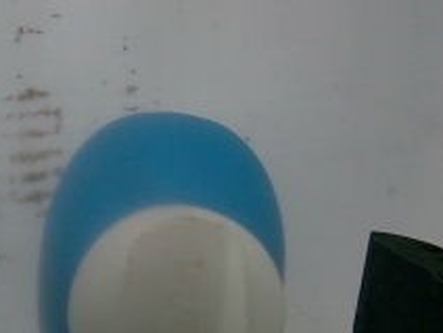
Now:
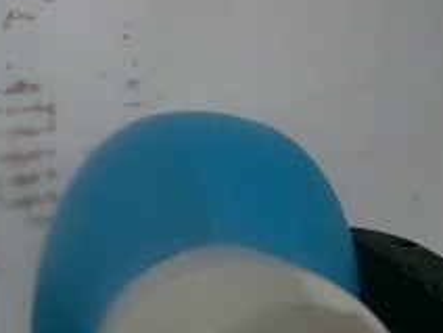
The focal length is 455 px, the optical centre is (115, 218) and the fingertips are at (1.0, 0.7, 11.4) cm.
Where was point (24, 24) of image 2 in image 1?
[33, 38]
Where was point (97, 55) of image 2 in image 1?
[99, 65]
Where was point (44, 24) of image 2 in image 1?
[52, 37]
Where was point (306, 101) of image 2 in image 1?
[286, 104]
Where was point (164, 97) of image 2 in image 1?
[158, 102]
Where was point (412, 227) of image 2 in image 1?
[391, 220]
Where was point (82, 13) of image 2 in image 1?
[86, 28]
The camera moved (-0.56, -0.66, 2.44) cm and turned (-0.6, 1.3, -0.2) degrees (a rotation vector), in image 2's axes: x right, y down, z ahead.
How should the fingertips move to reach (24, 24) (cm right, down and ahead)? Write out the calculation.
Match in image 1: (33, 38)
Lens distortion: small
Corrected for the turn = (33, 38) rotated by (0.6, -1.3, 0.2) degrees = (23, 31)
Shift in y = 31 − 24 = 7 px, too small to triangulate
Estimated depth ≈ 22.1 cm
Right of the camera = (x − centre x) × depth ÷ focal length = (24 − 115) × 22.1 ÷ 455 = -4.4 cm
Down from the camera = (y − centre y) × depth ÷ focal length = (24 − 218) × 22.1 ÷ 455 = -9.4 cm
Offset = (right, down, depth) − fingertips = (-4.4, -9.4, 22.1) − (1.0, 0.7, 11.4) = (-5.4, -10.1, 10.7) cm
Would the fingertips close on that exact spot? no
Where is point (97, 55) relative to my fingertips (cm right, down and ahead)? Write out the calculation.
Match in image 1: (99, 65)
Lens distortion: small
Corrected for the turn = (99, 65) rotated by (0.6, -1.3, 0.2) degrees = (89, 59)
Shift in x = 89 − 97 = -8 px, too small to triangulate
Estimated depth ≈ 22.3 cm
Right of the camera = (x − centre x) × depth ÷ focal length = (97 − 115) × 22.3 ÷ 455 = -0.9 cm
Down from the camera = (y − centre y) × depth ÷ focal length = (55 − 218) × 22.3 ÷ 455 = -8.0 cm
Offset = (right, down, depth) − fingertips = (-0.9, -8.0, 22.3) − (1.0, 0.7, 11.4) = (-1.9, -8.7, 10.9) cm
Would the fingertips close on that exact spot? no
